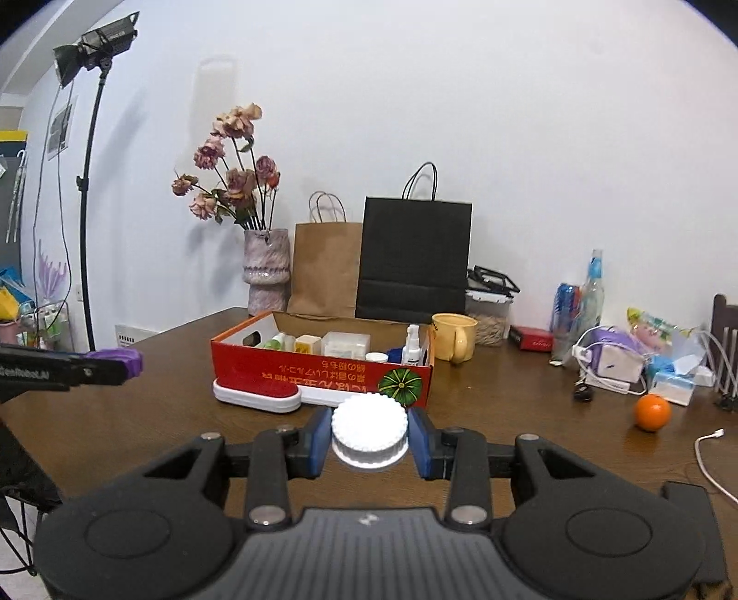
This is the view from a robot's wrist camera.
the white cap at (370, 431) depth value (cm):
12
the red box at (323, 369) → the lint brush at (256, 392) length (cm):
10
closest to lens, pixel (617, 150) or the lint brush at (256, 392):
lint brush at (256, 392)
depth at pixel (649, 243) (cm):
69
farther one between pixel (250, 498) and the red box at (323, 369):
red box at (323, 369)
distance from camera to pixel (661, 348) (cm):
66
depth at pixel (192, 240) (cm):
106
